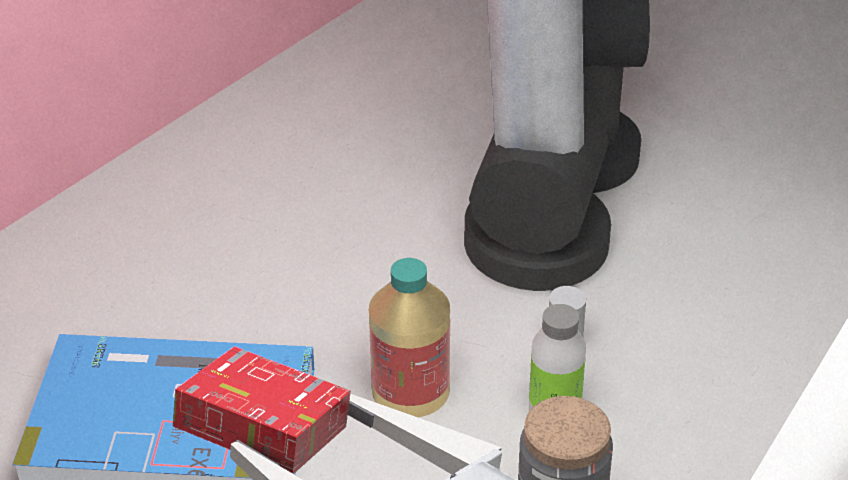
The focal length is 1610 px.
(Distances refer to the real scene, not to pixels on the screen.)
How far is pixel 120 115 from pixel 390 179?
285 millimetres

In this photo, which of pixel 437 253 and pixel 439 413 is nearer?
pixel 439 413

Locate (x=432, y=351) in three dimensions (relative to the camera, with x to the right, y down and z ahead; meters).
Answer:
(0.007, 0.093, 1.341)

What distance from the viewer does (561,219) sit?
57.21 inches

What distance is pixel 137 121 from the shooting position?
5.484 ft

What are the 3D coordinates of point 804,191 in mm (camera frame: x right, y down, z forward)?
(383, -49, 1618)

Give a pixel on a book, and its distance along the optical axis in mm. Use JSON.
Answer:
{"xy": [127, 410], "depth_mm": 1353}

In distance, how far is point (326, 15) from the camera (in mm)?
1853

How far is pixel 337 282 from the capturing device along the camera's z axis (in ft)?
4.98

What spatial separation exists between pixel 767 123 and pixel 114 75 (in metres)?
0.68

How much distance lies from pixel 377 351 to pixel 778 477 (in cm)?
57.0

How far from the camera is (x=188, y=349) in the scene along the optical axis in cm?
140.9

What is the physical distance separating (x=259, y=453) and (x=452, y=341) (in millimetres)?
521

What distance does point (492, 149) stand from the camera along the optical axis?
4.818 feet

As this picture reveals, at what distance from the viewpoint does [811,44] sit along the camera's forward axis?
71.69 inches

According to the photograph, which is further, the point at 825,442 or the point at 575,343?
the point at 575,343

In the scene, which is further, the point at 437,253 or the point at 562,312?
the point at 437,253

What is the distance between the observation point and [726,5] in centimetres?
188.5
